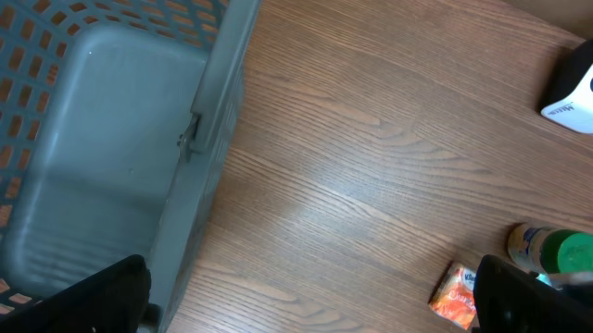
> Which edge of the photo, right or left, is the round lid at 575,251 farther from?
Left.
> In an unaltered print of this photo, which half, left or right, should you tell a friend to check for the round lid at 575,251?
Right.
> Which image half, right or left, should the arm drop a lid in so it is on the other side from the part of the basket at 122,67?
Right.
